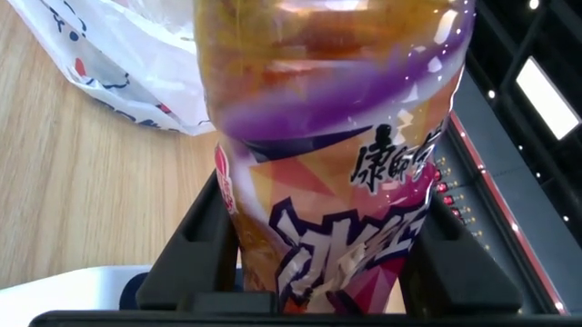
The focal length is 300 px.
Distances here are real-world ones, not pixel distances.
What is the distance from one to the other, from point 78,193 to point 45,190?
15 mm

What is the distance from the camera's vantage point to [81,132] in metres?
0.167

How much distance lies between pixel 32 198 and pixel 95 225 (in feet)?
0.103

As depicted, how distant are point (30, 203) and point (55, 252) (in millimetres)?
24

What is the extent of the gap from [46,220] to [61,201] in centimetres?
1.2

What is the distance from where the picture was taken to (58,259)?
13.1 cm

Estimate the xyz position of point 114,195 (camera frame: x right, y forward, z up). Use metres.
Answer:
(-0.102, 0.170, -0.019)

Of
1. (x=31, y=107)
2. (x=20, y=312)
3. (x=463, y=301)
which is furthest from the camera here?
(x=31, y=107)

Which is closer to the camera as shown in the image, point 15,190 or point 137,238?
point 15,190

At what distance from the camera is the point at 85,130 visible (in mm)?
169

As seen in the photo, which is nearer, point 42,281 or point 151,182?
point 42,281

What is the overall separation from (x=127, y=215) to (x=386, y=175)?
16.3 cm

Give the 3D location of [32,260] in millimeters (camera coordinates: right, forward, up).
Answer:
(-107, 122, -40)

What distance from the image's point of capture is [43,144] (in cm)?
14.4

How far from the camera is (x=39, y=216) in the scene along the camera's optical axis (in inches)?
5.12

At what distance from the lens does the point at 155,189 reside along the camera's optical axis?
0.204 metres

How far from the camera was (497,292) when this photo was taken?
0.065 meters

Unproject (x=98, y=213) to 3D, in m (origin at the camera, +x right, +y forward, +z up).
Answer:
(-0.103, 0.158, -0.027)

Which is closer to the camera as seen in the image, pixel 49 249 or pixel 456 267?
pixel 456 267

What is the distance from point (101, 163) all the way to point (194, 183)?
8.5cm

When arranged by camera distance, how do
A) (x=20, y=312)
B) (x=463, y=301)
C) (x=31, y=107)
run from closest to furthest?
(x=463, y=301)
(x=20, y=312)
(x=31, y=107)

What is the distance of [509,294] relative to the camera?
65 mm

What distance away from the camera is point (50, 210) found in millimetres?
135
